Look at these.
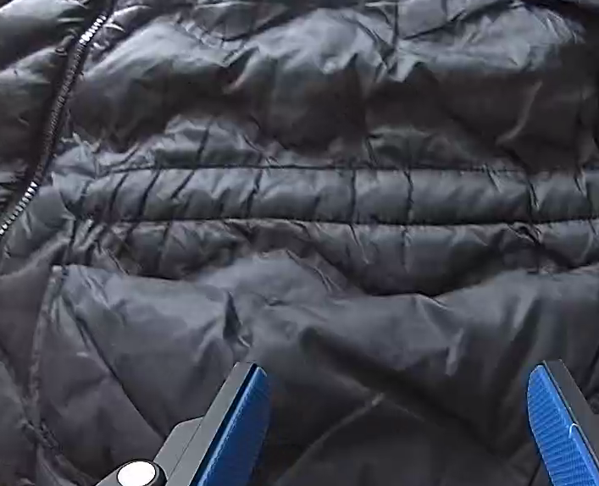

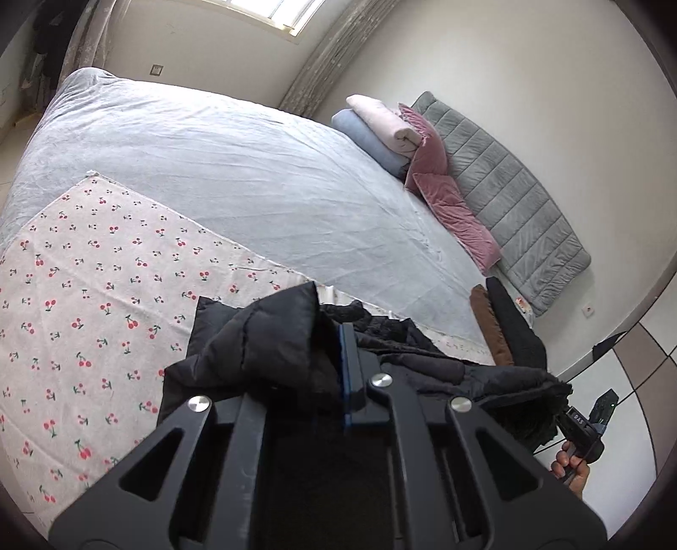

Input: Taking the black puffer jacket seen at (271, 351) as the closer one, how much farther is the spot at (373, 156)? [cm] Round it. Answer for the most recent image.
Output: The depth gap between the black puffer jacket seen at (271, 351) and the farther spot at (373, 156) is 128 cm.
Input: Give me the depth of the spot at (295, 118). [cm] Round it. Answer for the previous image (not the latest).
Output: As far as I can tell, the spot at (295, 118) is 22 cm from the camera.
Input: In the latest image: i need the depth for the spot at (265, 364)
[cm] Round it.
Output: As far as I can tell, the spot at (265, 364) is 8 cm from the camera.
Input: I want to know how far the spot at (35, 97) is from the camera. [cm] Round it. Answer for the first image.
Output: The spot at (35, 97) lies at roughly 28 cm from the camera.
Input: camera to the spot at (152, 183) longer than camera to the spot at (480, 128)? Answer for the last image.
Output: No
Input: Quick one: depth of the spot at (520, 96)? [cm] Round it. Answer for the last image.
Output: The range from the camera to the spot at (520, 96) is 117 cm.
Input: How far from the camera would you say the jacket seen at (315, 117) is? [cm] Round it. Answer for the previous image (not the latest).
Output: As far as I can tell, the jacket seen at (315, 117) is 22 cm from the camera.
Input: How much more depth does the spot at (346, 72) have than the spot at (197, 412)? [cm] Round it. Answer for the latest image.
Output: Behind the spot at (197, 412), at a greater camera distance, sits the spot at (346, 72), by 183 cm.
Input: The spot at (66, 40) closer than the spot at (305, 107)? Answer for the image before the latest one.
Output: No
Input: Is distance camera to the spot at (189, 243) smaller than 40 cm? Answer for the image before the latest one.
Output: Yes
